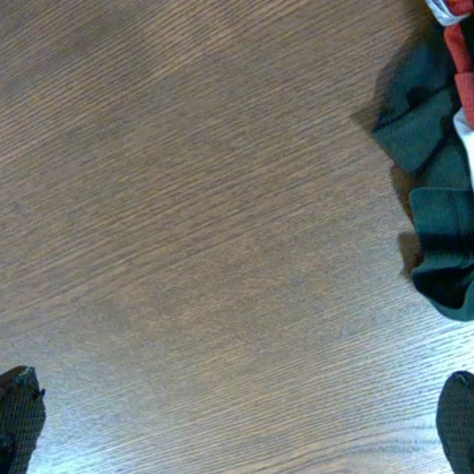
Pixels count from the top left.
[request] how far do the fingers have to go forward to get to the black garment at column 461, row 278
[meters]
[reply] 0.136 meters from the fingertips.
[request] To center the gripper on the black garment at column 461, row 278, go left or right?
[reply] Should be right.
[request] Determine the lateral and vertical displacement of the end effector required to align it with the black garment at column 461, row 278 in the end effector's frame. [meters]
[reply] It's 0.124 meters right and 0.050 meters down in the gripper's frame.
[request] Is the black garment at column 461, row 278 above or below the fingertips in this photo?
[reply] In the photo, the black garment at column 461, row 278 is above the fingertips.
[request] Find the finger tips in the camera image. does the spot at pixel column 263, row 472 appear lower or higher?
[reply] The spot at pixel column 263, row 472 is lower in the camera image.
